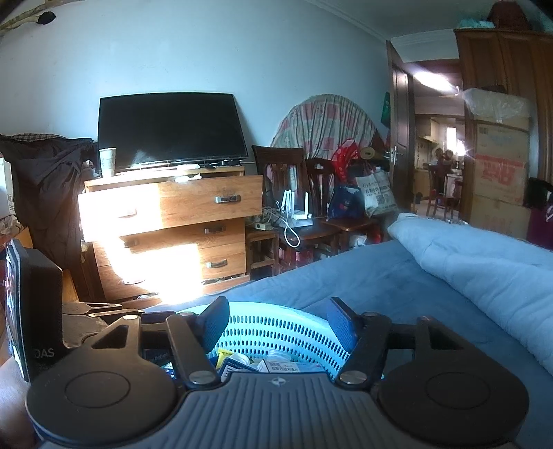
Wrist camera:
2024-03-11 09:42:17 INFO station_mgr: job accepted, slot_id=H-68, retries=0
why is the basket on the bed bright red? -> it's not red, it's light blue
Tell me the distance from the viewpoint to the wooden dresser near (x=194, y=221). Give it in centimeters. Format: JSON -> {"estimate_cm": 102.9}
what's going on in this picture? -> it's a bedroom seen from behind a black gripper, with a basket of items on a blue bed, a wooden dresser, some chairs and an open door.
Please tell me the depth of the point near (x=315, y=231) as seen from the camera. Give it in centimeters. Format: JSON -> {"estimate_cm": 168.0}
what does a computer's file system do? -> it organizes how files are stored and found on a drive.
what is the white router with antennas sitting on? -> it's sitting on a wooden chair.
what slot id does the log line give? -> the slot id is H-68.
